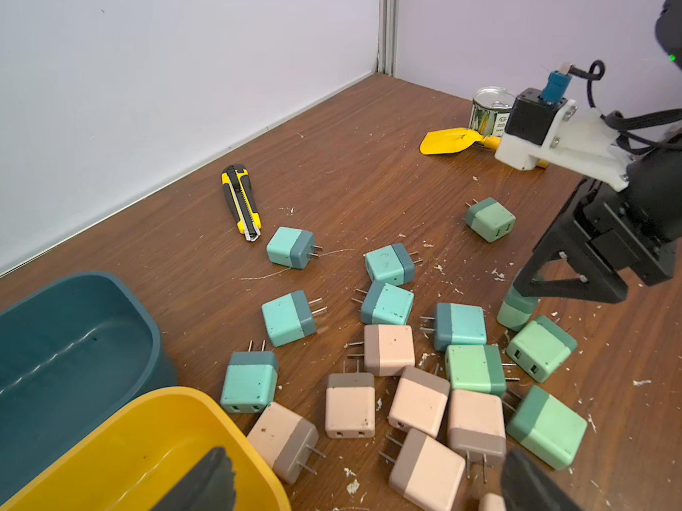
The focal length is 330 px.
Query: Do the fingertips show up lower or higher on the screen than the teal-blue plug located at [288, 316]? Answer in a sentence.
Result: The fingertips are lower in the image.
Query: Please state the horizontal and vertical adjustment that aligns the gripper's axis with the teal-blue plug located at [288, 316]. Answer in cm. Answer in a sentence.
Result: To center the teal-blue plug located at [288, 316] on the tool axis, the gripper moves 7 cm left and 10 cm down.
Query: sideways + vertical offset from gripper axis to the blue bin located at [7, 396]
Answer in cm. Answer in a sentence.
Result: To line the gripper up with the blue bin located at [7, 396] in its own frame, it should move 33 cm left and 16 cm down.
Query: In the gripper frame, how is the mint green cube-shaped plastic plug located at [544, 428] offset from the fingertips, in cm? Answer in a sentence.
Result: Move 14 cm right, 13 cm down and 11 cm forward.
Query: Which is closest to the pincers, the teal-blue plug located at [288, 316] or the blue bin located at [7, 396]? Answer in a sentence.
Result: The answer is the teal-blue plug.
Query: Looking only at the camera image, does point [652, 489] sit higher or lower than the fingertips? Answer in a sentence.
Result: Point [652, 489] is lower in the camera image.
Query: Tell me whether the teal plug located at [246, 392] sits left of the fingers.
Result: Yes.
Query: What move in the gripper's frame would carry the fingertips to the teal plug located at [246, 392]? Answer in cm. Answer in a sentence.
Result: Using the gripper's own axes, the move from the fingertips to the teal plug located at [246, 392] is 10 cm left, 13 cm down and 14 cm forward.
